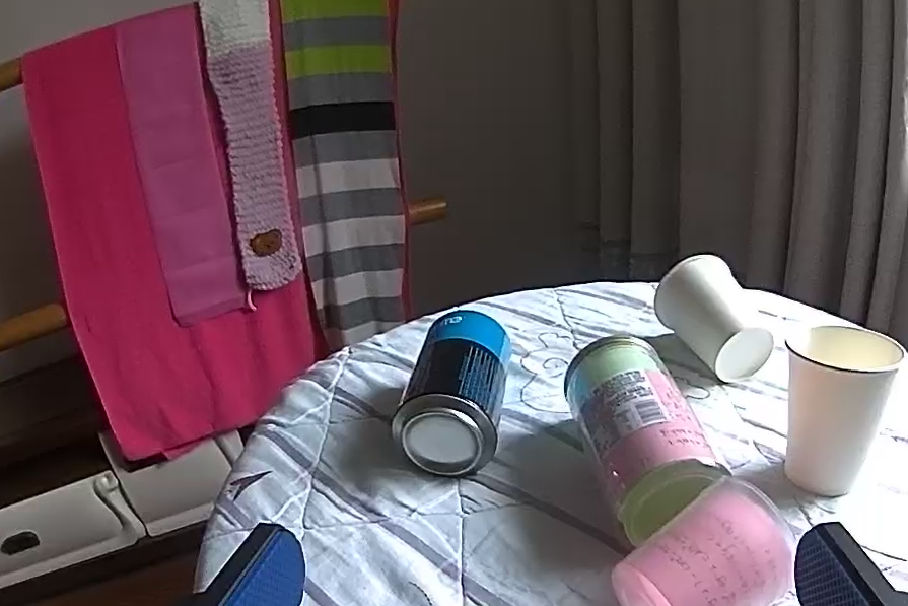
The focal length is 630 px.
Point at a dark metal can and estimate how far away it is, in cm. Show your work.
Pixel: (443, 427)
Opposite edges: (407, 384), (502, 399)
Span in pixels = sqrt((502 - 407)**2 + (399 - 384)**2) = 96 px
Real span ~ 6.0 cm
Depth = focal length * real span / span in pixels = 630 * 6.0 / 96 = 39.4 cm
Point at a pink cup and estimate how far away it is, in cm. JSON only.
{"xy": [719, 560], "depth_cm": 24.6}
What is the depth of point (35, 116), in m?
0.75
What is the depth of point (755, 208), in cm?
105.5
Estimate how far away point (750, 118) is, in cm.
105.7
